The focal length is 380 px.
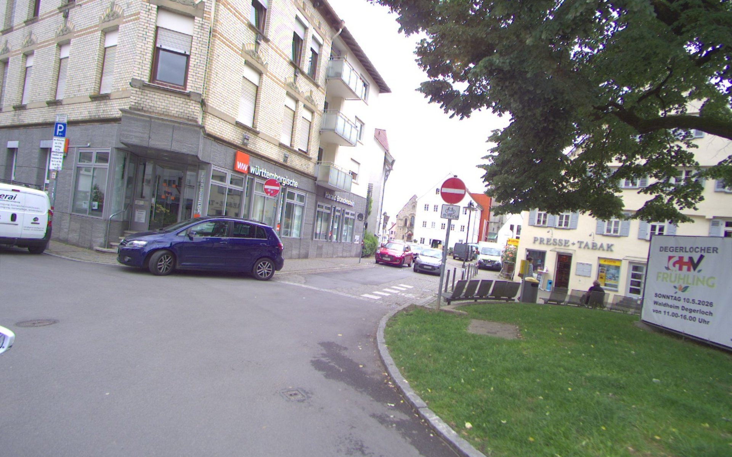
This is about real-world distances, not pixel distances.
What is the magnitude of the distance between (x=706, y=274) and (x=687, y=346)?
134 centimetres

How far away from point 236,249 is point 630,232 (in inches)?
810

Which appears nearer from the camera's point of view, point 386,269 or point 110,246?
point 110,246

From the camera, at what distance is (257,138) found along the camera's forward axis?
1446cm

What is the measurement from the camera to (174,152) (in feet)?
35.2

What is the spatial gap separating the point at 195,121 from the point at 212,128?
1310mm

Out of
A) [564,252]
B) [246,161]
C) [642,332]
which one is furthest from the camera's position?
[564,252]

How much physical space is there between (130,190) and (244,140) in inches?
161

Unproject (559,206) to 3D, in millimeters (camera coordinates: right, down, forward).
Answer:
(5269, -842, 10342)

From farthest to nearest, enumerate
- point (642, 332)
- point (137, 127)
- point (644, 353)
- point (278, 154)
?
point (278, 154) → point (137, 127) → point (642, 332) → point (644, 353)

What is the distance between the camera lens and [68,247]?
39.6 feet

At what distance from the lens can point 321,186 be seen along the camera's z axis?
20063mm

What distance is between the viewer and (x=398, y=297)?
36.8 ft

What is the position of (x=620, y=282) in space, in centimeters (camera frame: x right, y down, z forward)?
(1382, 229, 2053)

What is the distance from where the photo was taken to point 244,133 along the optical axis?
13767mm

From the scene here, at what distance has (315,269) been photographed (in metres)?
15.2

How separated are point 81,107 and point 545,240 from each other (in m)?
23.8

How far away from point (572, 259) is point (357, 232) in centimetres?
1328

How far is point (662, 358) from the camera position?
5321mm

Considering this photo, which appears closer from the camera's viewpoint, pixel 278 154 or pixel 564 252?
pixel 278 154

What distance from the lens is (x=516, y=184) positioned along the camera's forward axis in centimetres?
864

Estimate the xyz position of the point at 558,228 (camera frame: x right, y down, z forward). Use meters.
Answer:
(11.63, -0.59, 22.96)

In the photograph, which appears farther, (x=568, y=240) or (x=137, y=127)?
(x=568, y=240)
